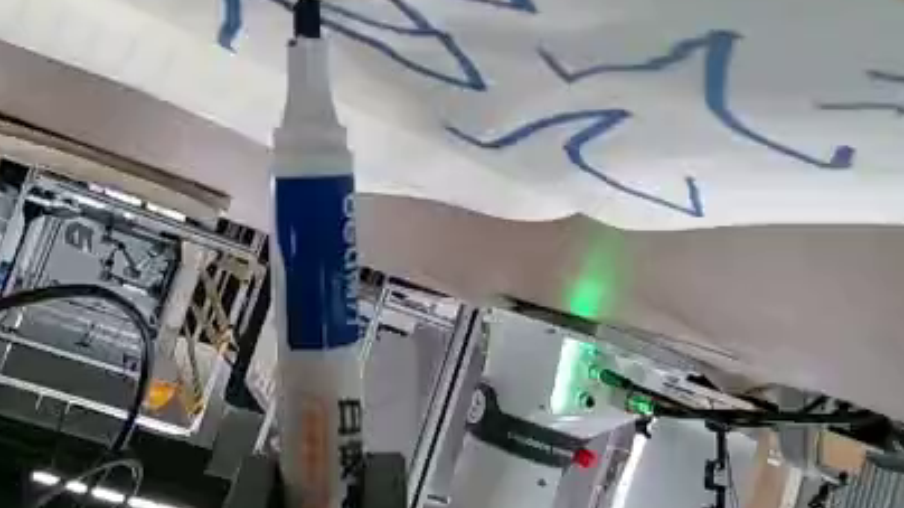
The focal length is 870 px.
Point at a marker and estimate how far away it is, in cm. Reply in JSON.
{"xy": [316, 265], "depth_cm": 12.9}
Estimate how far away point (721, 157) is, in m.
0.150
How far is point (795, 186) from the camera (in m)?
0.151
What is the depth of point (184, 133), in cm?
44.5
